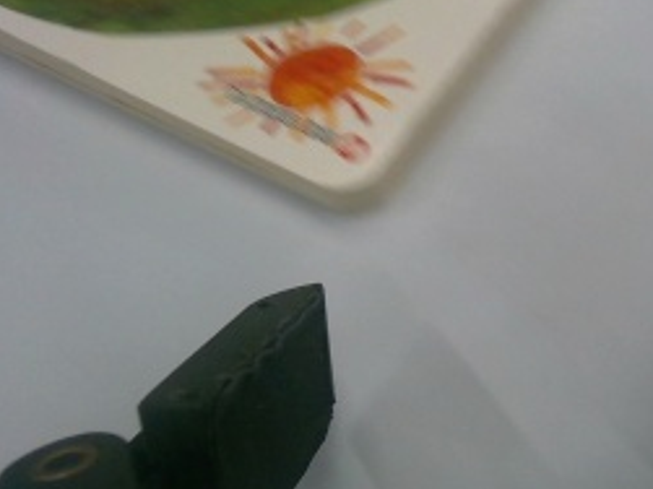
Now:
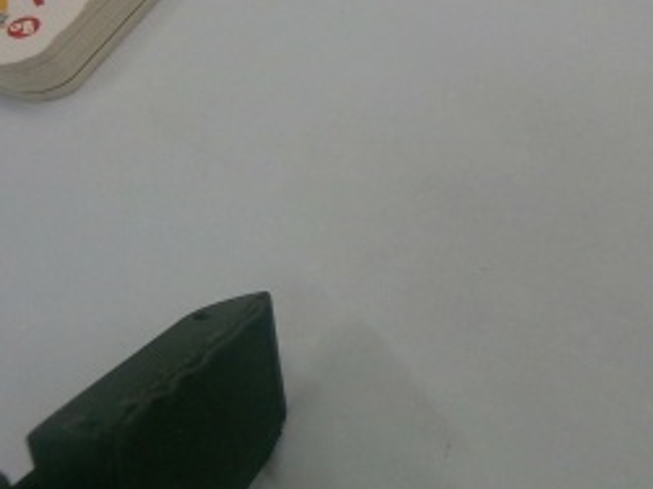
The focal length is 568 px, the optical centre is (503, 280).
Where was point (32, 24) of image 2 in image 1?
[361, 146]
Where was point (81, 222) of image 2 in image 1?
[394, 369]
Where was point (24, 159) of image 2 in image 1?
[337, 285]
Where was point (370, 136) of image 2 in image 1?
out of view
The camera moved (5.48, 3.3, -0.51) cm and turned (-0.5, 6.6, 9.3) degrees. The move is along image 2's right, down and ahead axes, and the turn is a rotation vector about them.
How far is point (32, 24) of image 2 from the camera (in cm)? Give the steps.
Same point in image 1: (361, 146)
Lens distortion: small
Without the rotation = (361, 146) rotated by (0.5, -6.6, -9.3) degrees = (268, 167)
Shift in x = 268 - 32 = 236 px
Pixels from centre = 268 - 503 = -235 px
Depth = (focal length * move right - pixels from centre * move ahead) / shift = (568 * 5.48 - (-235) * (-0.51)) / 236 = (3112.64 - 119.85) / 236 = 2992.79 / 236 = 12.7 cm
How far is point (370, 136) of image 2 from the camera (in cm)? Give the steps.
Same point in image 1: out of view, so can't triangulate
Estimated depth: about 11.1 cm
